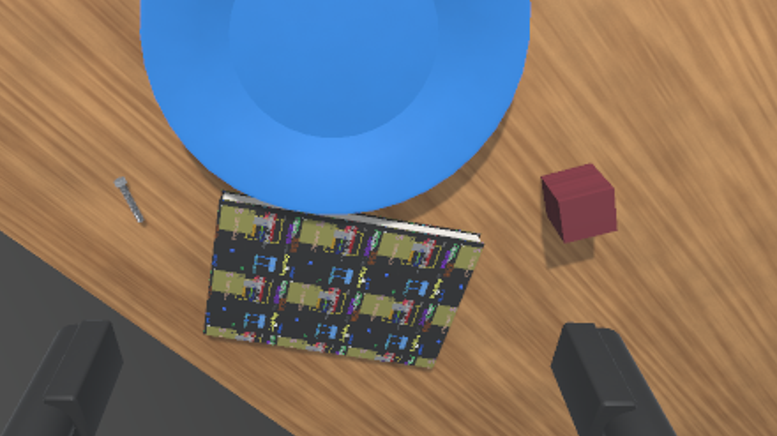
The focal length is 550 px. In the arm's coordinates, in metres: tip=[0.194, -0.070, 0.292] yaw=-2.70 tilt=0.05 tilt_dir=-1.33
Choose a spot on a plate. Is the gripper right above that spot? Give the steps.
Plate: at (334, 20)
Where the gripper would land: (329, 48)
Offset right in the image: about 0.002 m
Offset up in the image: about 0.017 m
Image right, in the arm's axes = (cos(yaw), sin(yaw)) = (cos(-2.70), sin(-2.70)) = (-0.904, -0.427)
Image up, in the arm's axes = (-sin(yaw), cos(yaw)) = (0.427, -0.904)
Move = offset right * image right + offset up * image up = 0.002 * (-0.904, -0.427) + 0.017 * (0.427, -0.904) = (0.005, -0.016) m
Target = tip + move = (0.194, -0.070) + (0.005, -0.016) = (0.199, -0.086) m
Distance to move = sqrt(0.005^2 + (-0.016)^2) = 0.017 m
Lined up (within 0.02 m)? 0.017 < 0.02, so yes
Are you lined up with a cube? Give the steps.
Cube: at (580, 203)
Where the gripper would land: (329, 48)
Offset right in the image: about 0.157 m
Offset up in the image: about -0.093 m
Image right, in the arm's axes = (cos(yaw), sin(yaw)) = (cos(-2.70), sin(-2.70)) = (-0.904, -0.427)
Image up, in the arm's axes = (-sin(yaw), cos(yaw)) = (0.427, -0.904)
Move = offset right * image right + offset up * image up = 0.157 * (-0.904, -0.427) + (-0.093) * (0.427, -0.904) = (-0.182, 0.017) m
Target = tip + move = (0.194, -0.070) + (-0.182, 0.017) = (0.012, -0.053) m
Distance to move = sqrt((-0.182)^2 + 0.017^2) = 0.183 m
Lined up (within 0.02 m)? 0.183 >= 0.02, so no
